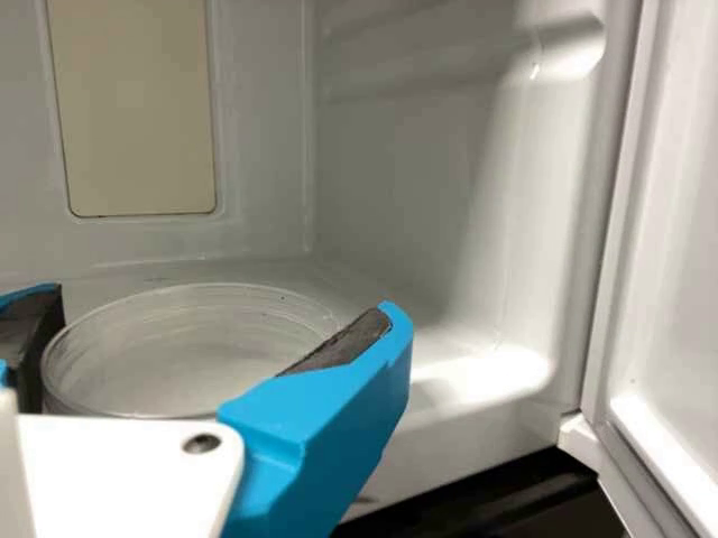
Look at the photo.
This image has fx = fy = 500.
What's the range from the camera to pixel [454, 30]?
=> approx. 10.2 in
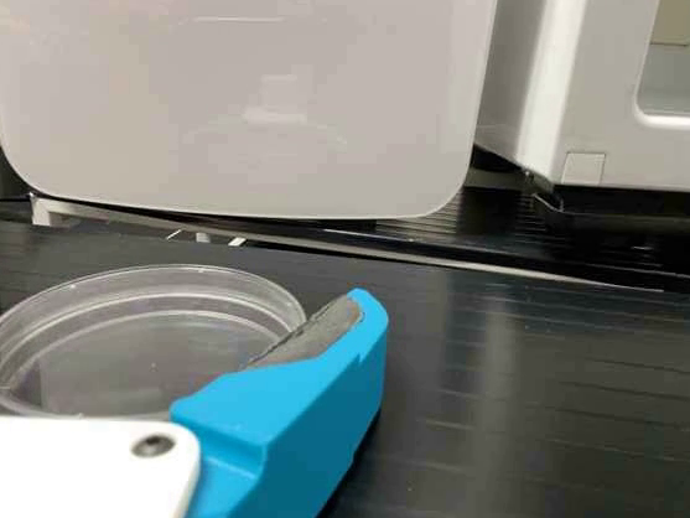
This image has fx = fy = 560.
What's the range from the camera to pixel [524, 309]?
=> approx. 9.6 in
